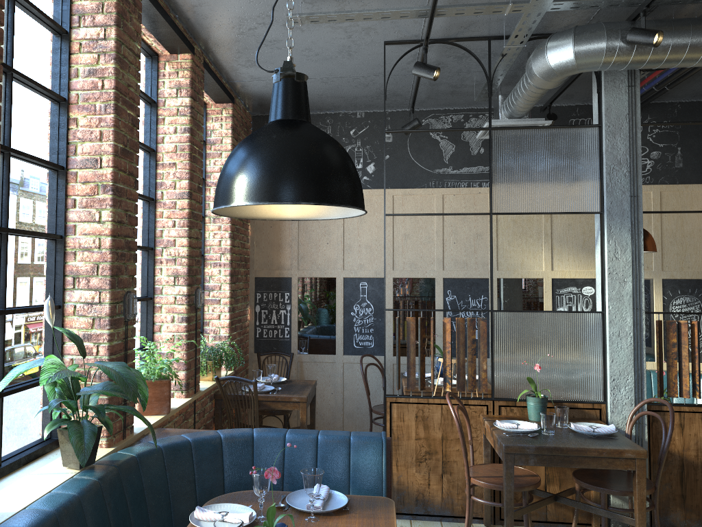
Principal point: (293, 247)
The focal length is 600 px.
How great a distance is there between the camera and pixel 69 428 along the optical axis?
2464 millimetres

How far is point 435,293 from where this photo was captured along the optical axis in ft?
19.3

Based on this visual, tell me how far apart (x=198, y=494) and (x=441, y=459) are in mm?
1858

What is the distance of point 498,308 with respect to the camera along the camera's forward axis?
228 inches

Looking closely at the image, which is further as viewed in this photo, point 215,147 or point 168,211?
point 215,147

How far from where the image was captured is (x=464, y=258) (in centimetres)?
586

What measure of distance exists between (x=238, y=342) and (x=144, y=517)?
9.61 feet

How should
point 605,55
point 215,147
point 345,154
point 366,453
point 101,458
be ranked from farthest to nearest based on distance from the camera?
point 215,147
point 605,55
point 366,453
point 101,458
point 345,154

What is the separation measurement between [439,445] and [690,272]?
3240 millimetres

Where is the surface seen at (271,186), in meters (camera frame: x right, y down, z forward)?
(-0.07, -0.18, 1.81)

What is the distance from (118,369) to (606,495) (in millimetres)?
2829

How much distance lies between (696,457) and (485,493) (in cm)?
135

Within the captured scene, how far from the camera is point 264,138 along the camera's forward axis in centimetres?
190

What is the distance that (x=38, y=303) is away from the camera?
2827 mm

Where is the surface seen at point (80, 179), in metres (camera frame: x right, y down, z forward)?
(-1.06, -0.34, 2.99)

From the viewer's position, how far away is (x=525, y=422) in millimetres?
3777

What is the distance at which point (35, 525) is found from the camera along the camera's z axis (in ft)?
6.62

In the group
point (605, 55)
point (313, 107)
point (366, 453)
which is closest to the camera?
point (366, 453)

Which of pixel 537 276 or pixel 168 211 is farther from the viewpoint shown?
pixel 537 276

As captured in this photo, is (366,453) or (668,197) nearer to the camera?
(366,453)

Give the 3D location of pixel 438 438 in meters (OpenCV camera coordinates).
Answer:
(0.99, 1.30, 4.12)

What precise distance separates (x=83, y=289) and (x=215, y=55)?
7.75 ft

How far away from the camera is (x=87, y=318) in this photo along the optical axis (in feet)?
9.70
